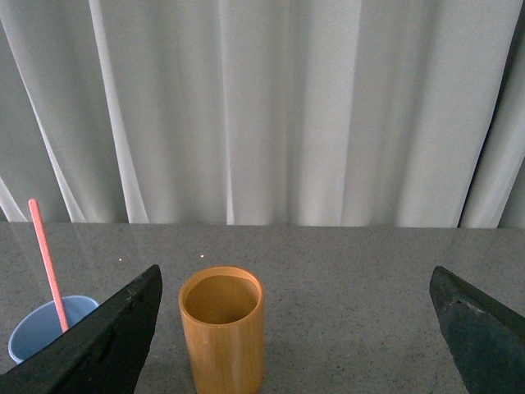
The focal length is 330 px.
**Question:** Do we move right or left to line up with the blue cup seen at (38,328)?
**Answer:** Left

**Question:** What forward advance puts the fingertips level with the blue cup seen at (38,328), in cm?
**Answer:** 14.6 cm

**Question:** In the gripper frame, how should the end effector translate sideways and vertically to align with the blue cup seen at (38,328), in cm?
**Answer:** Left 23.9 cm, down 21.1 cm

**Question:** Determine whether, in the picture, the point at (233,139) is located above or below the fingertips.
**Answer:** Above

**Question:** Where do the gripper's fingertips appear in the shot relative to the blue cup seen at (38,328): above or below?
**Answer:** Above

